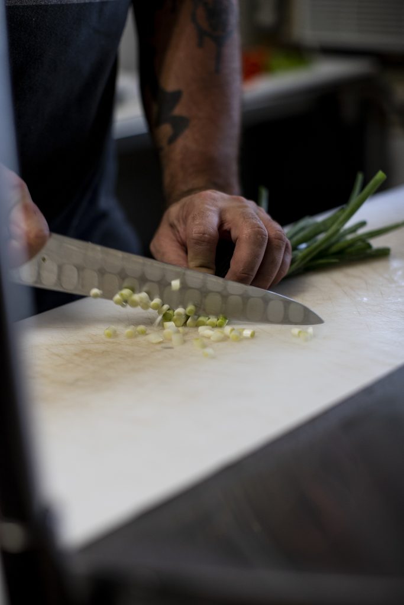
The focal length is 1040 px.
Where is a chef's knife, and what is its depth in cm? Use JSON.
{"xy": [155, 282], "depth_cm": 71.0}
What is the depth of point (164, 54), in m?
0.918
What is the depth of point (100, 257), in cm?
70.1
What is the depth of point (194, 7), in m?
0.901
